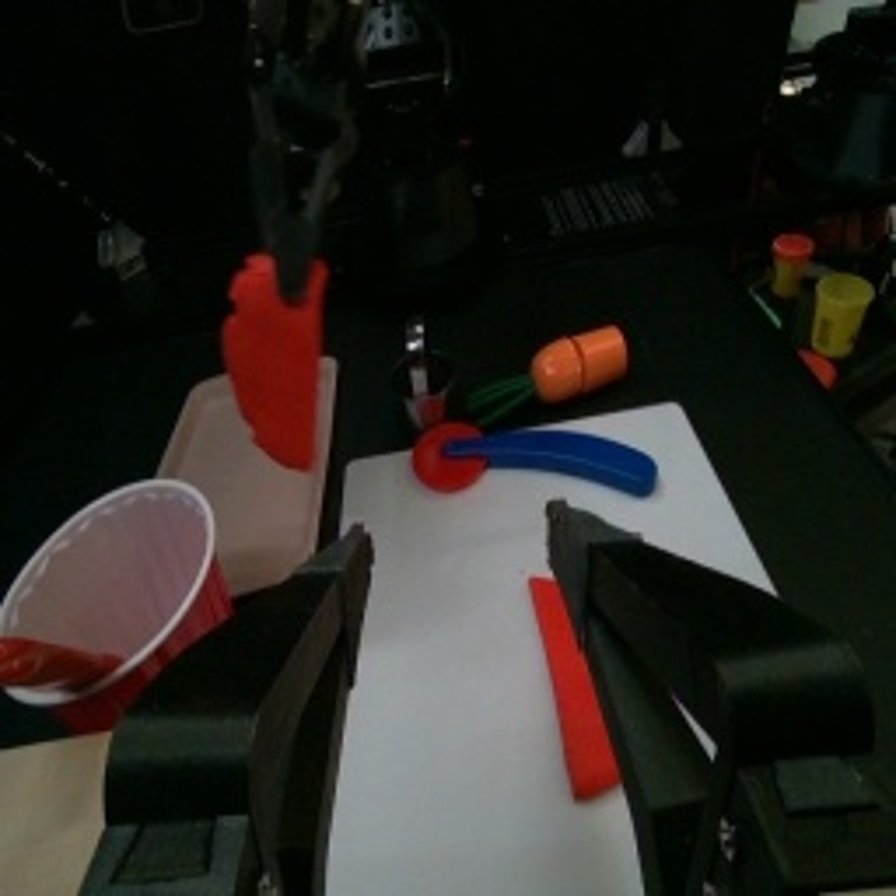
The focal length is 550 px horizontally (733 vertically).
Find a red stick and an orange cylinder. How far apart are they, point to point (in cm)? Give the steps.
Red stick: at (572, 687), depth ≈ 32.8 cm
Orange cylinder: at (572, 358), depth ≈ 49.9 cm
Gap across the image ≈ 17.4 cm
Depth gap = 49.9 - 32.8 = 17.1 cm
Total distance = sqrt(gap across the image^2 + depth gap^2) = sqrt(17.4^2 + 17.1^2) = 24.4 cm
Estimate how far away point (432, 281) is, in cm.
65.4
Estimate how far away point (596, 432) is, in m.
0.481
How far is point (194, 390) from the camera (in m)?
0.581
